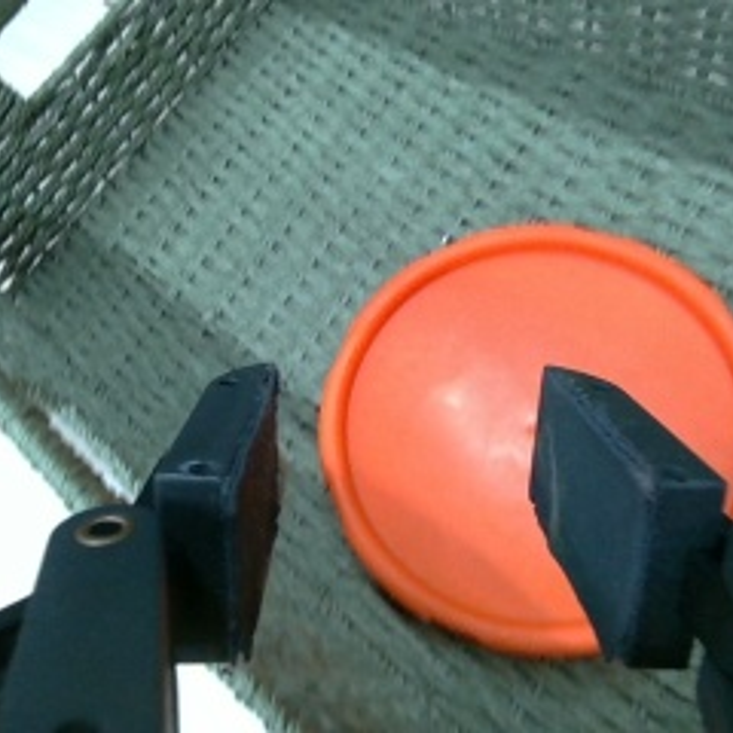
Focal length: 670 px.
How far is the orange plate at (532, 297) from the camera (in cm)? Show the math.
Physical size ≈ 14.6 cm
Edge pixels: (369, 571), (704, 285)
Size in the image = sqrt((704 - 369)^2 + (571 - 285)^2) = 440 px
Depth = focal length * physical size / size in the image = 670 * 14.6 / 440 = 22.2 cm
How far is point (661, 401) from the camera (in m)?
0.218
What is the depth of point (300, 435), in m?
0.275
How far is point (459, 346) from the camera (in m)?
0.245
